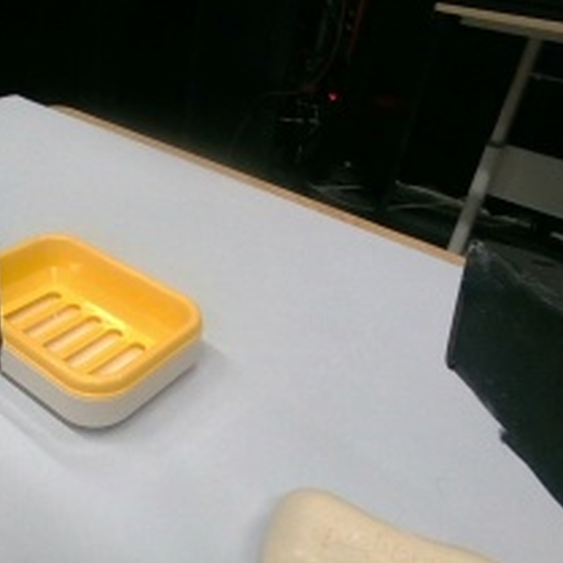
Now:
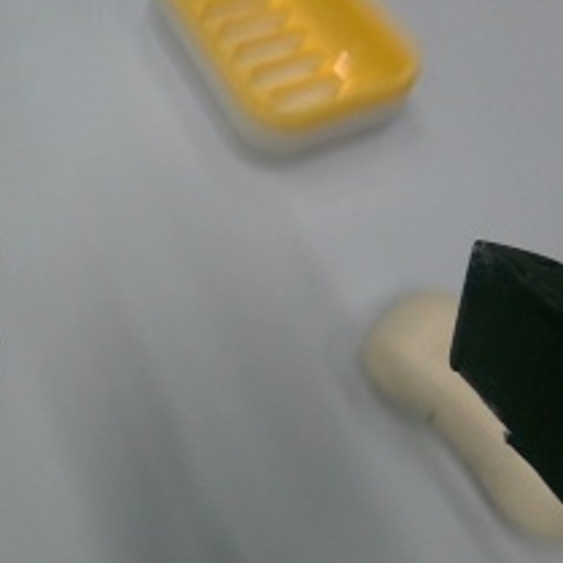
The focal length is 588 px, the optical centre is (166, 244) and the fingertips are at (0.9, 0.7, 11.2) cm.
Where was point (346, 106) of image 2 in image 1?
[156, 358]
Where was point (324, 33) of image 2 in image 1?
[115, 313]
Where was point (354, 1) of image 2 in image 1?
[130, 280]
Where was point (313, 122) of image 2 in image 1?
[132, 377]
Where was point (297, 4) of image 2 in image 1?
[83, 296]
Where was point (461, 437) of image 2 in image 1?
out of view
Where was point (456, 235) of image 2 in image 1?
[293, 440]
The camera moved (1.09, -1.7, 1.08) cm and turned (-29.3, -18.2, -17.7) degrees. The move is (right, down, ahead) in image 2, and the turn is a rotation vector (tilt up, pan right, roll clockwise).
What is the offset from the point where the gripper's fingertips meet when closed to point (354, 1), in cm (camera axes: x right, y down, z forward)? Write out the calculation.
Same point in image 1: (130, 280)
Lens distortion: small, but there's too little parallax to triangulate reliably
Estimated depth ≈ 29.2 cm
Right of the camera = (x - centre x) × depth / focal length = (354 - 166) × 29.2 / 588 = 9.3 cm
Down from the camera = (y - centre y) × depth / focal length = (1 - 244) × 29.2 / 588 = -12.1 cm
From the fingertips = (right, down, depth) - fingertips = (9.3, -12.1, 29.2) - (0.9, 0.7, 11.2) = (8.4, -12.8, 18.0) cm
Is that point where the fingertips would close? no
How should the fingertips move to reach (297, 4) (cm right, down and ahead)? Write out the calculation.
Same point in image 1: (83, 296)
Lens distortion: small, but there's too little parallax to triangulate reliably
Estimated depth ≈ 32.1 cm
Right of the camera = (x - centre x) × depth / focal length = (297 - 166) × 32.1 / 588 = 7.2 cm
Down from the camera = (y - centre y) × depth / focal length = (4 - 244) × 32.1 / 588 = -13.1 cm
From the fingertips = (right, down, depth) - fingertips = (7.2, -13.1, 32.1) - (0.9, 0.7, 11.2) = (6.3, -13.8, 20.9) cm
Is that point where the fingertips would close? no
